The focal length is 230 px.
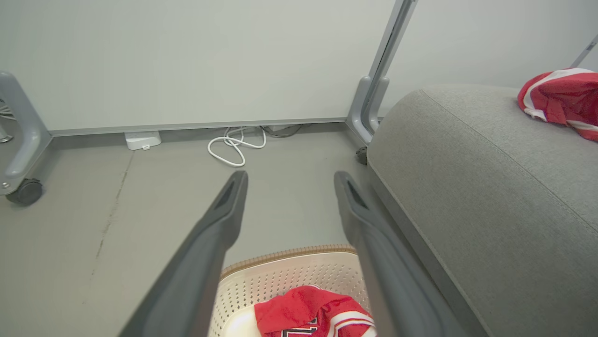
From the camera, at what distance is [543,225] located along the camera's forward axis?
285mm

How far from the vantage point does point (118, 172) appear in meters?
0.619

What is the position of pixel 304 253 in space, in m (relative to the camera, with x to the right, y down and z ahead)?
(0.010, 0.153, 0.375)

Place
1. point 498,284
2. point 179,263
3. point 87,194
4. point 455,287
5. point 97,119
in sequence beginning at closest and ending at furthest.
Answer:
point 179,263 → point 498,284 → point 455,287 → point 87,194 → point 97,119

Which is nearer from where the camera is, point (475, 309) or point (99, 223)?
point (475, 309)

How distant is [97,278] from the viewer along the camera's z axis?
0.425m

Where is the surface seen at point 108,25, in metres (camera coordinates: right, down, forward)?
(-0.418, -0.297, 0.478)

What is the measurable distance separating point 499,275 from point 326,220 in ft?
1.196

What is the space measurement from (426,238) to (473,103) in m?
0.280

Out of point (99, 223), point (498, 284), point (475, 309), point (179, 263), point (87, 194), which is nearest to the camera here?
point (179, 263)

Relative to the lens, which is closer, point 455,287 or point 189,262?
point 189,262

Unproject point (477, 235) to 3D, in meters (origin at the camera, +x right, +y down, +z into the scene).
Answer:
(0.286, 0.119, 0.357)

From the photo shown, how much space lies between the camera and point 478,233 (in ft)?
1.167

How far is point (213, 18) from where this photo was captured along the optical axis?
0.532 metres

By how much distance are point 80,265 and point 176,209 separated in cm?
20.6

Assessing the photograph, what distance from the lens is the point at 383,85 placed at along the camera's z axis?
31.76 inches

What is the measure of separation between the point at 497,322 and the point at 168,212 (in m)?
0.672

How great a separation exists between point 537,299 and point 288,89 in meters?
0.691

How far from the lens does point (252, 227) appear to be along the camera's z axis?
56.2cm

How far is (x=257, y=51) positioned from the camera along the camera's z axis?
2.012 ft

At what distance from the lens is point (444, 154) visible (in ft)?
1.357

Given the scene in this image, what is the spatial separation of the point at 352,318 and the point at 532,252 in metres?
0.270
